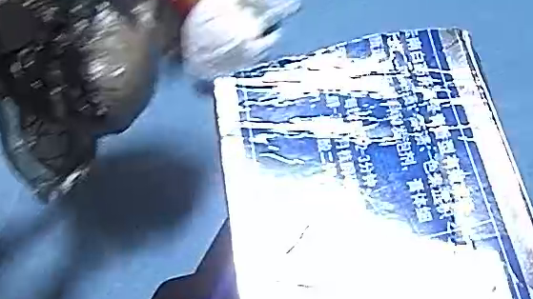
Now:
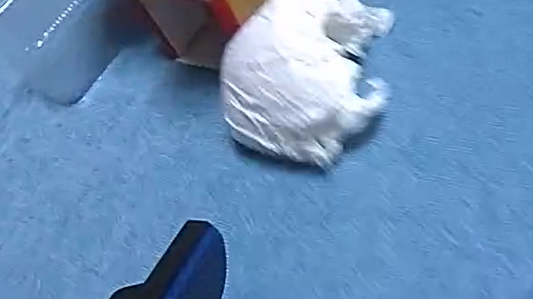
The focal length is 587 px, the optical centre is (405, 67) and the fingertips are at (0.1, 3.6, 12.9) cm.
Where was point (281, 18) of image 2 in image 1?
out of view
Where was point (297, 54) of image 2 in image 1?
[220, 15]
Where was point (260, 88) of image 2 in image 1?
[197, 39]
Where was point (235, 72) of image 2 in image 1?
[187, 36]
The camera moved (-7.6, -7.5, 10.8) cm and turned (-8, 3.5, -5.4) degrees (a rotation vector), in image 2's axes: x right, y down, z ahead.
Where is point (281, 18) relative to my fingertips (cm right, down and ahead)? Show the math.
Same point in image 1: out of view, so can't triangulate
Depth by eye ≈ 18.0 cm
Right of the camera = (x - centre x) * depth / focal length = (281 - 405) * 18.0 / 587 = -3.8 cm
Down from the camera = (y - centre y) * depth / focal length = (18 - 67) * 18.0 / 587 = -1.5 cm
Offset = (right, down, depth) - fingertips = (-3.8, -1.5, 18.0) - (0.1, 3.6, 12.9) = (-3.9, -5.1, 5.1) cm
Would the fingertips close on that exact spot? no
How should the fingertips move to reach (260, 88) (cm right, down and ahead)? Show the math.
Same point in image 1: (197, 39)
Lens distortion: small
Without the rotation = (197, 39) rotated by (8, -3.5, 5.4) degrees = (159, -68)
Disparity in y = -68 - 88 = -156 px
Pixels from centre = -68 - 67 = -135 px
Depth = (focal length * move down - pixels from centre * move ahead) / disparity = (587 * (-7.5) - (-135) * 10.8) / (-156) = (-4402.5 - (-1458)) / (-156) = -2944.5 / (-156) = 18.9 cm
Right of the camera = (x - centre x) * depth / focal length = (260 - 405) * 18.9 / 587 = -4.7 cm
Down from the camera = (y - centre y) * depth / focal length = (88 - 67) * 18.9 / 587 = 0.7 cm
Offset = (right, down, depth) - fingertips = (-4.7, 0.7, 18.9) - (0.1, 3.6, 12.9) = (-4.8, -2.9, 6.0) cm
Would the fingertips close on that exact spot? no
